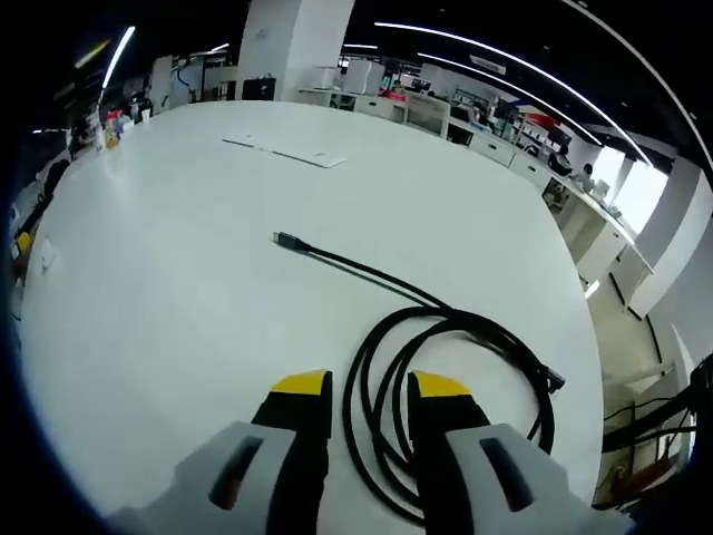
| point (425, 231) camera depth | 25.6 cm. |
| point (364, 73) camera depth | 174.1 cm. |
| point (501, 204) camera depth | 38.5 cm. |
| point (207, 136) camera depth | 41.7 cm. |
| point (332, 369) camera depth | 13.4 cm. |
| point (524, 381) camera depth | 14.4 cm. |
